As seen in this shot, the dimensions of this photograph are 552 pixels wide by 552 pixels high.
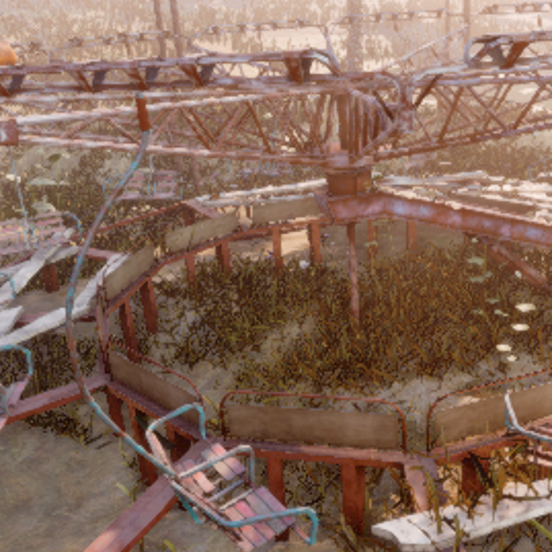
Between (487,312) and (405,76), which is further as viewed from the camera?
(487,312)

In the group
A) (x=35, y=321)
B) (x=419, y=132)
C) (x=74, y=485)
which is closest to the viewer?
(x=74, y=485)

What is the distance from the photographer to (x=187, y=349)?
31.1 feet

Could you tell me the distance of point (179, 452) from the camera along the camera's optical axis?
20.9 feet

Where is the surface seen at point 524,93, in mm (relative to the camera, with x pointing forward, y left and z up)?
(23737, -9264, 6814)

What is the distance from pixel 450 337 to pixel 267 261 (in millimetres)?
4178

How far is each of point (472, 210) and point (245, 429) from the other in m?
4.41

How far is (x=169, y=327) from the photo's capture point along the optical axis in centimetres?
1021

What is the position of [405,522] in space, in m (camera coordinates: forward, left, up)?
(4.72, -0.93, -1.75)

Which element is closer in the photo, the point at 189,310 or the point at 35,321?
the point at 35,321

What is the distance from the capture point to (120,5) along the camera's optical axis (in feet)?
137

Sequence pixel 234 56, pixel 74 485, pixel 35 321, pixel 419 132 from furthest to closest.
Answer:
pixel 419 132 → pixel 35 321 → pixel 74 485 → pixel 234 56

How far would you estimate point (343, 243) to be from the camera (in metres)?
14.1

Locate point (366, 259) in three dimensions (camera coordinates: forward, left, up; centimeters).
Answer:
(1214, -170, 32)

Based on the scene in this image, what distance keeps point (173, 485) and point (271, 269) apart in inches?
334

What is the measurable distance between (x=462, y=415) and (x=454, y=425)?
0.36ft

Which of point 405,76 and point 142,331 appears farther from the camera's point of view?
point 142,331

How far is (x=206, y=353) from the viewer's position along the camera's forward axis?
9476mm

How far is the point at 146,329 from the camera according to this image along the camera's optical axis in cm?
991

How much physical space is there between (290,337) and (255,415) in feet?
10.7

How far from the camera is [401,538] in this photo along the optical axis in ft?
15.0

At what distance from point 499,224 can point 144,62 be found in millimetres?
6608

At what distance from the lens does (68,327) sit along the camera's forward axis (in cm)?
340
